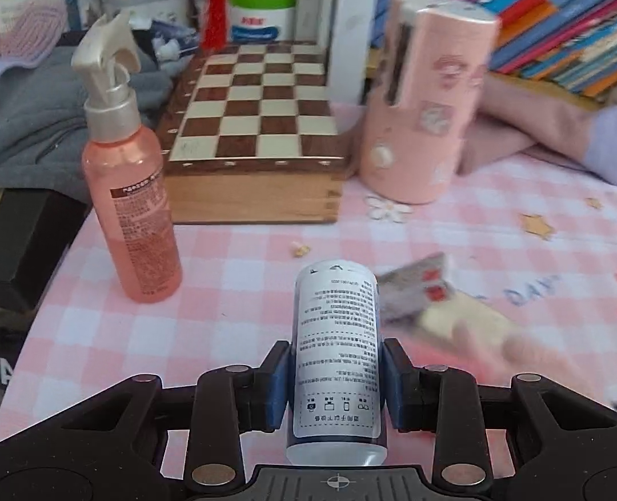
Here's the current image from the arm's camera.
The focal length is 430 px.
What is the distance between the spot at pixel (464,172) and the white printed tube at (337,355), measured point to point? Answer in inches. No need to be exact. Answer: 12
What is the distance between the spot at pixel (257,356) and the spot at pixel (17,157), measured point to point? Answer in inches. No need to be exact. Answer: 10
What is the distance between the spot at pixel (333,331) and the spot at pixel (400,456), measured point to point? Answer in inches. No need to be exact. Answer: 4
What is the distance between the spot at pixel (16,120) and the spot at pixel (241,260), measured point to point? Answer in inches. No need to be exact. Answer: 9
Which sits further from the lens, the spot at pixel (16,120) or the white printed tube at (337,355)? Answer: spot at pixel (16,120)
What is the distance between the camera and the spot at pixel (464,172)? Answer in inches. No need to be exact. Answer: 15
